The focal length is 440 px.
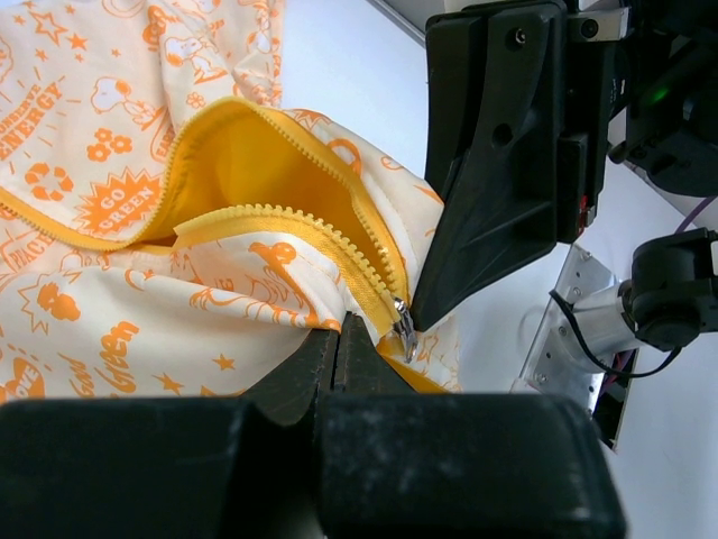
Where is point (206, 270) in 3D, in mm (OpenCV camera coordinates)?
(-59, 0, 166)

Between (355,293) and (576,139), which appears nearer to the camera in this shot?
(355,293)

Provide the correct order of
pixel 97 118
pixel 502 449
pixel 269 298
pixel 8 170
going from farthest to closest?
1. pixel 97 118
2. pixel 8 170
3. pixel 269 298
4. pixel 502 449

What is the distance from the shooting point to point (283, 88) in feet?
1.584

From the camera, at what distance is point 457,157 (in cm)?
18.8

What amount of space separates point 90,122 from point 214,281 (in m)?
0.301

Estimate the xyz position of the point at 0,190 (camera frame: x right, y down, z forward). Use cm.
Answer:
(-27.4, -6.0, 32.9)

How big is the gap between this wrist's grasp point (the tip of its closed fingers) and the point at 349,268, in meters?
0.020

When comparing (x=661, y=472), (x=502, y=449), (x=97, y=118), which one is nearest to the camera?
(x=502, y=449)

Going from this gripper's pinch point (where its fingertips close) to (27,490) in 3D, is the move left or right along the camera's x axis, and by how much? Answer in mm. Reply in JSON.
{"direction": "left", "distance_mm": 17}

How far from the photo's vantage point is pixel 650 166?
0.802ft

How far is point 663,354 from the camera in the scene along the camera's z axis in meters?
0.530

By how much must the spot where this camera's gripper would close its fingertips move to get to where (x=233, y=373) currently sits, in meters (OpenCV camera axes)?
(-0.038, 0.017, 0.004)

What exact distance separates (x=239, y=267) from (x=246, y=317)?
0.066 ft

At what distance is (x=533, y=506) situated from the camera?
3.0 cm

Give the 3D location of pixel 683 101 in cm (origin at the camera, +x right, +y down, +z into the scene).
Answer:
(15.8, -8.3, 21.4)

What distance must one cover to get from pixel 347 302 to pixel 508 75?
0.105 metres

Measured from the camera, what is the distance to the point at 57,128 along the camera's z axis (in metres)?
0.355

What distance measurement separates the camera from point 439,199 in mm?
184

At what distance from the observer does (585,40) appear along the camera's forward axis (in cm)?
16.3

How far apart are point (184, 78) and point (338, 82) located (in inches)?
7.43

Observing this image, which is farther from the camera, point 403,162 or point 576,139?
point 403,162

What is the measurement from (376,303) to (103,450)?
133mm

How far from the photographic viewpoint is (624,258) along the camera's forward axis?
57.0cm

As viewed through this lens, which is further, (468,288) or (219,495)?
(468,288)

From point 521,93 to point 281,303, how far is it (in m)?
0.118

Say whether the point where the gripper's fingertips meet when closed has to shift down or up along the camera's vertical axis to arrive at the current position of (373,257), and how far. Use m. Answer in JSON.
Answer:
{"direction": "up", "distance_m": 0.024}
